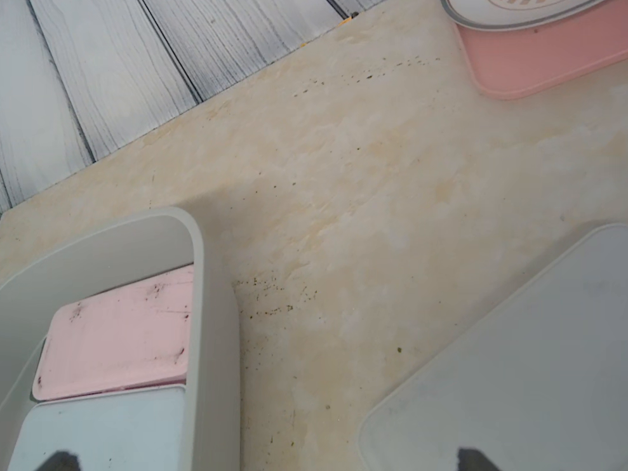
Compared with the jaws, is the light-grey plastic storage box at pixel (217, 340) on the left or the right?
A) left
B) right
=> A
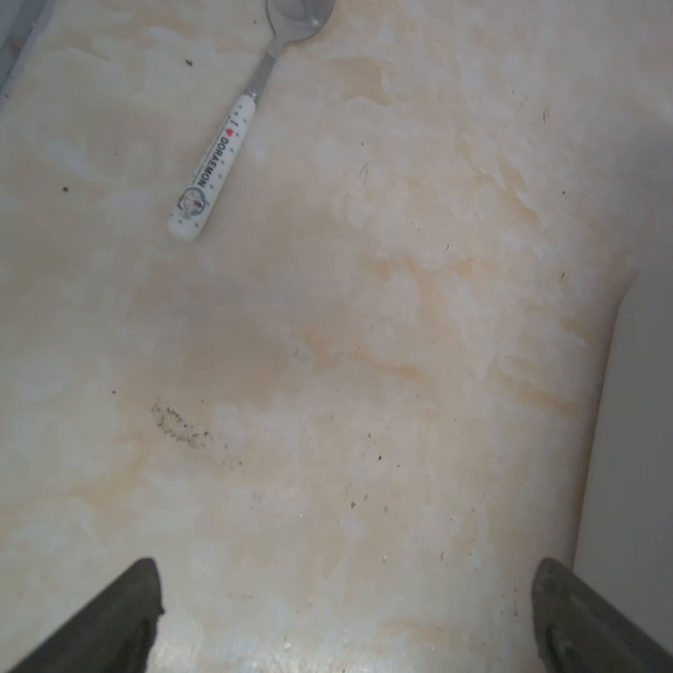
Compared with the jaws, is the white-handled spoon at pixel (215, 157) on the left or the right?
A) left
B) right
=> A
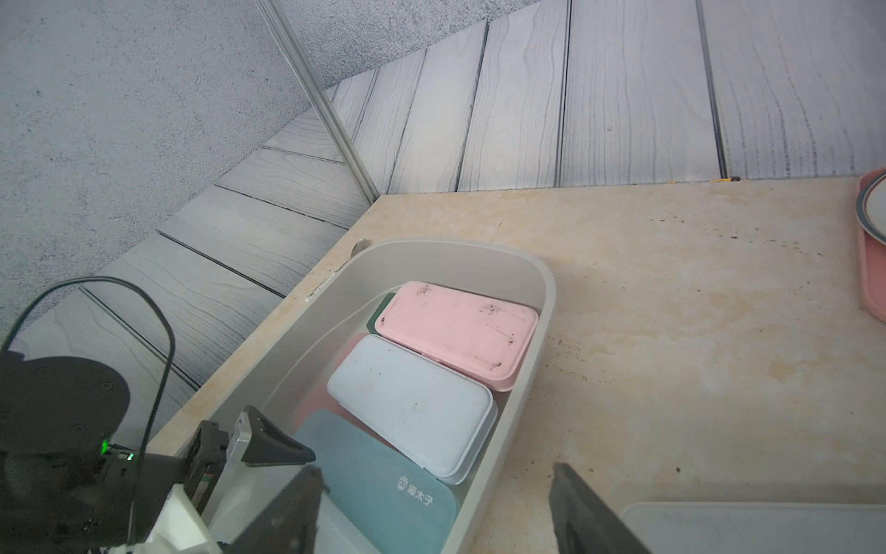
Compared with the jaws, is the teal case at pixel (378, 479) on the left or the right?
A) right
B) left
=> B
